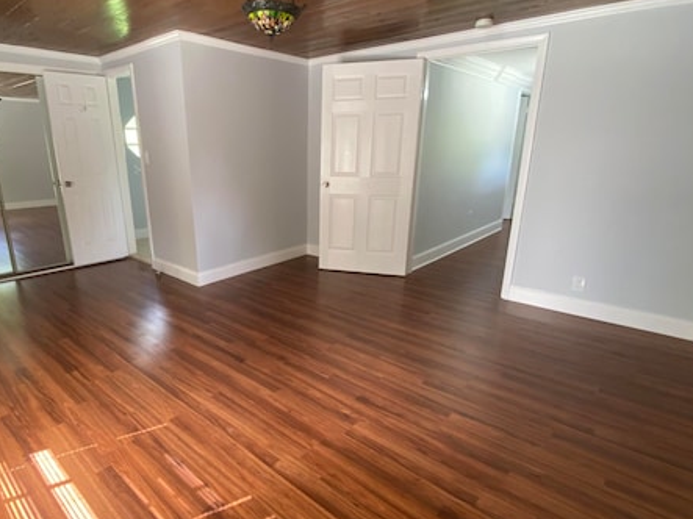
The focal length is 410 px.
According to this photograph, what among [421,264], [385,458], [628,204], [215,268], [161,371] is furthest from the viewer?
[421,264]

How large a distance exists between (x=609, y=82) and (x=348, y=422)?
3.16 meters

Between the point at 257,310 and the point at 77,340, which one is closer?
the point at 77,340

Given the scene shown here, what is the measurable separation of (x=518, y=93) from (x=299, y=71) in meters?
3.49

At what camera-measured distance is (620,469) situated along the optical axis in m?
2.05

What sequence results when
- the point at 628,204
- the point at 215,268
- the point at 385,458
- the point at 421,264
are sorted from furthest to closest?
the point at 421,264, the point at 215,268, the point at 628,204, the point at 385,458

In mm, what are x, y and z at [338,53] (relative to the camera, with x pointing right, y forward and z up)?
(-127, 4599, 2300)

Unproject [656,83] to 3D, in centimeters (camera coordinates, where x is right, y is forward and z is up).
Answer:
(214, 323, 124)

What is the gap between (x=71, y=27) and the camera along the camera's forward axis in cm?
318

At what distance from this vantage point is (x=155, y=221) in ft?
14.3

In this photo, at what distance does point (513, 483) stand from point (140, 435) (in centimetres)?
178

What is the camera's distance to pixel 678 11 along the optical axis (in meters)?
3.08

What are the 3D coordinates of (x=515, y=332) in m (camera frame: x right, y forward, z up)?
(1.28, 3.40, -0.57)

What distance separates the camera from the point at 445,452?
203 centimetres

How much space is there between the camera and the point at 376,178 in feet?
14.6

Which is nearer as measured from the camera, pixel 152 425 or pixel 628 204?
pixel 152 425

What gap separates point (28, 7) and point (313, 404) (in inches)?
133

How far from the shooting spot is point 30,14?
2801 millimetres

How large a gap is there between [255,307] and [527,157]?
270cm

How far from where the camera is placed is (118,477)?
5.52 feet

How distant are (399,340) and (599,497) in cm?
149

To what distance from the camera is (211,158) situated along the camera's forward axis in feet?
13.0
